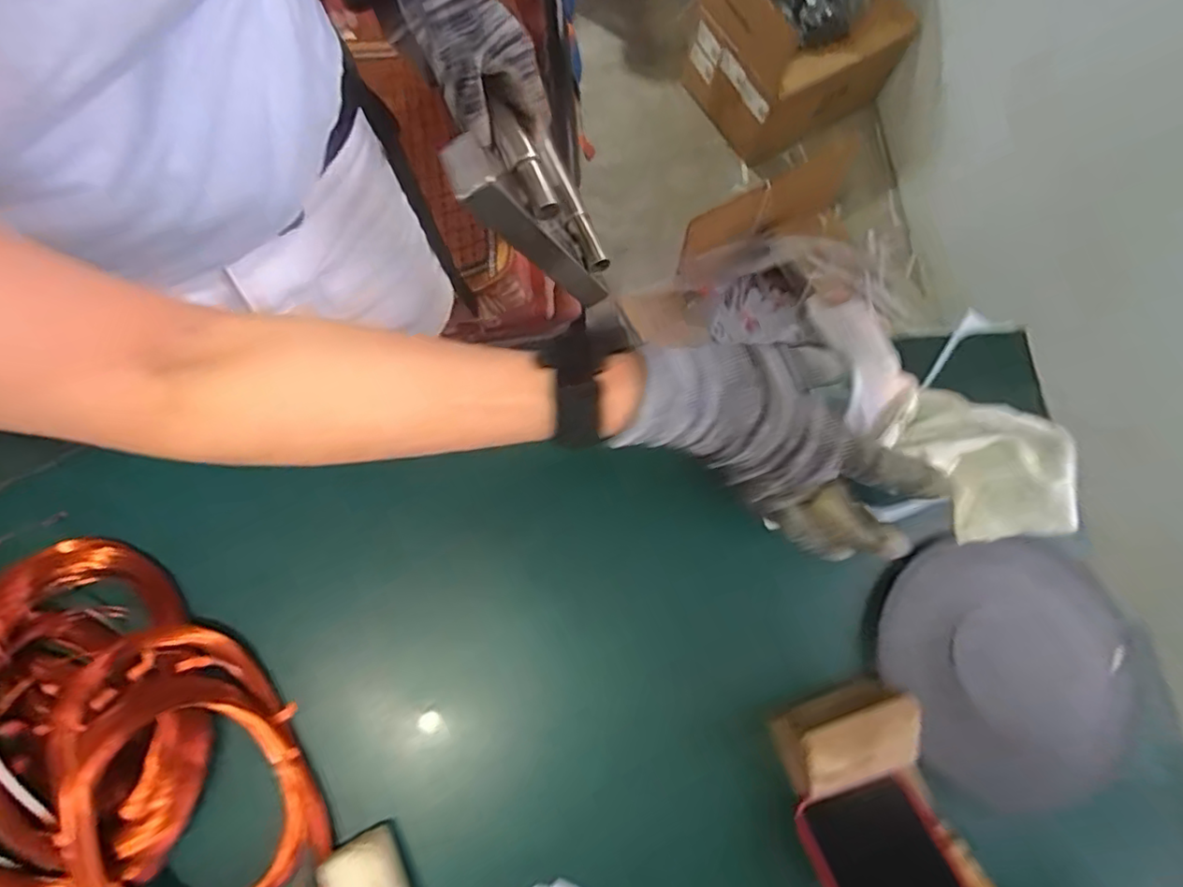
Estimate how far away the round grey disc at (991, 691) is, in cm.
44.4
